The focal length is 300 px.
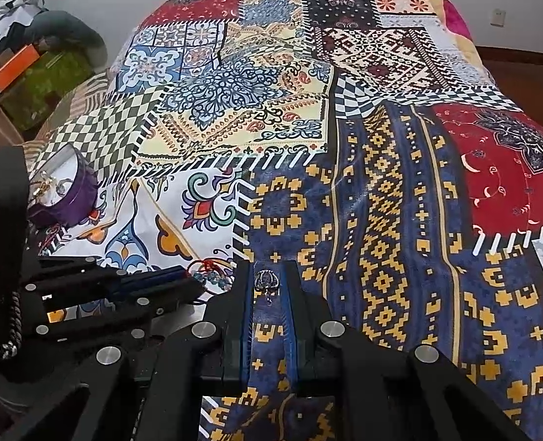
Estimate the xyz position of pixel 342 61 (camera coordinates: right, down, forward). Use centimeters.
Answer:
(11.8, -25.5, 43.8)

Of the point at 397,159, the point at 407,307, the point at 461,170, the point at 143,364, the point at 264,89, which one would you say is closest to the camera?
the point at 143,364

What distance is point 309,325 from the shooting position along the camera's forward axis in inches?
3.33

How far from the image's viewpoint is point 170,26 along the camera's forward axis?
1.725ft

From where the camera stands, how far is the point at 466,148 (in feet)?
0.519

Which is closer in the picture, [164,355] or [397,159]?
[164,355]

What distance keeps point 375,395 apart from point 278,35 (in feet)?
1.840

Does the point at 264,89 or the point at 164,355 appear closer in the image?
the point at 164,355

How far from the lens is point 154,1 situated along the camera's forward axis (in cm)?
112.9

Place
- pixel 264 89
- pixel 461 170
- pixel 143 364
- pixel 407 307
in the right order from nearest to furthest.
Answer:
1. pixel 143 364
2. pixel 407 307
3. pixel 461 170
4. pixel 264 89

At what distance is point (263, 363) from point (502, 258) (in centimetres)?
13.8

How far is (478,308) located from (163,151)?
0.841 feet

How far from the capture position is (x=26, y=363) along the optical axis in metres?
0.084

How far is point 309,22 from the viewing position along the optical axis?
0.474m

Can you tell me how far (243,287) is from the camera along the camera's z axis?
0.103 meters

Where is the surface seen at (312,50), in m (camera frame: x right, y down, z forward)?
(0.073, -0.291, 0.463)

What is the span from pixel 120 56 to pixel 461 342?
28.71 inches

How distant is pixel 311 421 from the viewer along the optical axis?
10.2cm

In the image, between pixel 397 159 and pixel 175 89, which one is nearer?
pixel 397 159

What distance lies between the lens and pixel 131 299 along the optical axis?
161 mm

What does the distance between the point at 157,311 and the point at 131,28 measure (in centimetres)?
165.9

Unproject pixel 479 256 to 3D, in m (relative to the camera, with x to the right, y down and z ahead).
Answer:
(0.102, 0.020, 0.124)

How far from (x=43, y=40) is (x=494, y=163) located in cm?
175.7
